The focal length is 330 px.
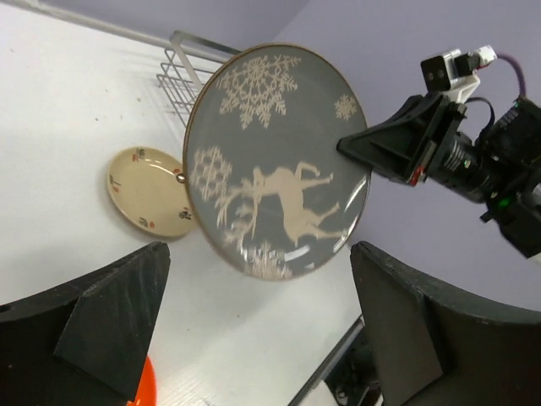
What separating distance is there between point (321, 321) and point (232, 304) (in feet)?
0.68

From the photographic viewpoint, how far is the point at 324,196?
1.097 ft

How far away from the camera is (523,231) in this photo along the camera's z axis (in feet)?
1.20

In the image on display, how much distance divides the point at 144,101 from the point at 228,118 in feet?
1.23

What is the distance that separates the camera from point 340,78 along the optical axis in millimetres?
324

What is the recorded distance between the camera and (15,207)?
0.35 meters

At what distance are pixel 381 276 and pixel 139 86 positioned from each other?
595 mm

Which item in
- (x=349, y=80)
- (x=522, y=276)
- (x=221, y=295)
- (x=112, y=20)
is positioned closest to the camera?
(x=221, y=295)

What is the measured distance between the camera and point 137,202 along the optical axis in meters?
0.46

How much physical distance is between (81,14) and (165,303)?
0.54m

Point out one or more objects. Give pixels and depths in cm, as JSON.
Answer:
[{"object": "grey plate", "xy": [279, 161], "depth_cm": 30.4}]

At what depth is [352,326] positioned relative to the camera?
2.219 ft

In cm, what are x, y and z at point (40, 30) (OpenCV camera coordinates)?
(-34.8, -26.7, 49.1)

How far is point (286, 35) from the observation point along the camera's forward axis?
90.7 centimetres

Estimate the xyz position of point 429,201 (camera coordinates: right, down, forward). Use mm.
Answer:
(368, -15, 773)

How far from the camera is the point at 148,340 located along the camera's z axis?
12.3 centimetres

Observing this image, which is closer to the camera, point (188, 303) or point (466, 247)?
point (188, 303)
